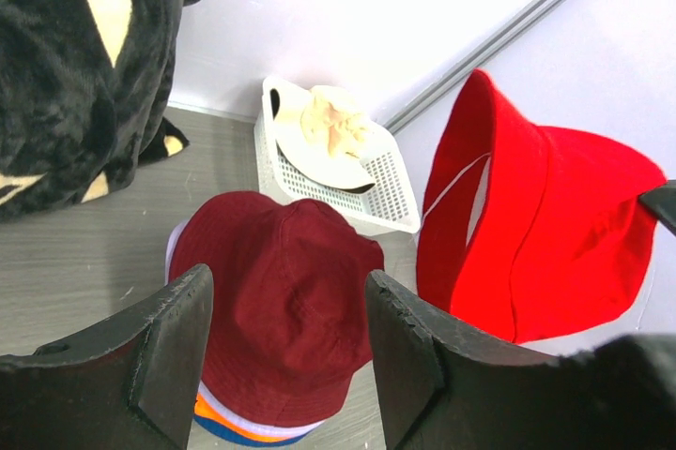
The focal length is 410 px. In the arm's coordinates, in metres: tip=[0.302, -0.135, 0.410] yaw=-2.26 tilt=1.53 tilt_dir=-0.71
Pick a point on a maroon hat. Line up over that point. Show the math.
Maroon hat: pixel (291, 262)
Where the gripper would land: (70, 438)
Error right in the image ≈ 0.083 m
Error up in the image ≈ 0.098 m
Image right, in the arm's axes = (cos(yaw), sin(yaw)) = (cos(-2.26), sin(-2.26)) = (-0.636, -0.772)
Image up, in the arm's axes = (-sin(yaw), cos(yaw)) = (0.772, -0.636)
Move = error right × image right + error up × image up = 0.083 × (-0.636, -0.772) + 0.098 × (0.772, -0.636) = (0.023, -0.126) m
Target = tip + move = (0.302, -0.135) + (0.023, -0.126) = (0.325, -0.261) m
Distance to move = √(0.023² + (-0.126)²) = 0.128 m
Lined up before moving (within 0.02 m)? 0.128 ≥ 0.02, so no
